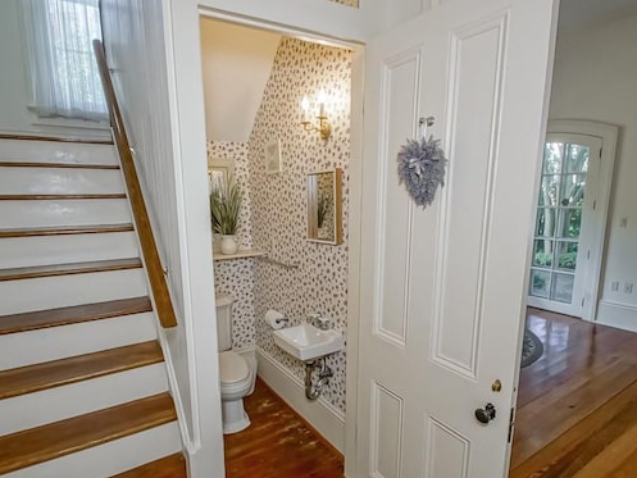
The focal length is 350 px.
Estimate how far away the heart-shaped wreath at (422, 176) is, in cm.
123.2
